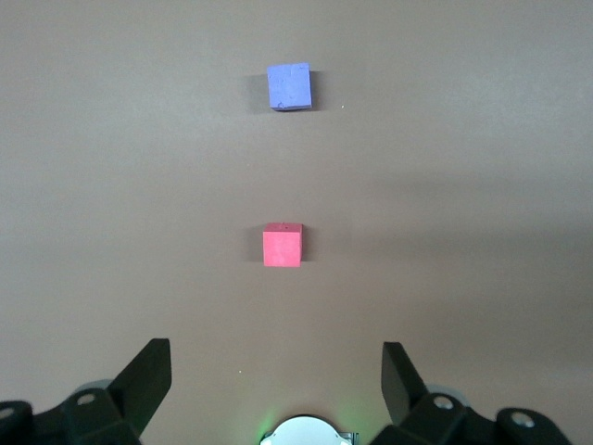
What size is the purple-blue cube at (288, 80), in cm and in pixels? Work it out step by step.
True span ≈ 6.3 cm
Endpoints: (287, 64), (291, 109)
Span in the image = √((291 - 287)² + (109 - 64)²) = 45 px
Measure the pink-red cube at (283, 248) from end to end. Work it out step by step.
True span ≈ 7.4 cm
Endpoints: (283, 222), (283, 266)
Span in the image = 266 - 222 = 44 px
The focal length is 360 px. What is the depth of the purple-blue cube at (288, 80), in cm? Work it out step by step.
Depth = focal length × true span / span in the image = 360 × 6.3 / 45 = 50.4 cm
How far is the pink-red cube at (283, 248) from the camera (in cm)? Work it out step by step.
Depth = focal length × true span / span in the image = 360 × 7.4 / 44 = 60.5 cm
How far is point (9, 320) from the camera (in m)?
0.70
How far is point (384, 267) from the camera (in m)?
0.64
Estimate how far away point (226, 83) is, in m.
0.58
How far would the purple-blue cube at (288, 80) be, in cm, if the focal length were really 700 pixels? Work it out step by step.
Depth = focal length × true span / span in the image = 700 × 6.3 / 45 = 98.0 cm
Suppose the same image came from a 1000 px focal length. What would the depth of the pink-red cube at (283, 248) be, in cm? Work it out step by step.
Depth = focal length × true span / span in the image = 1000 × 7.4 / 44 = 168.2 cm
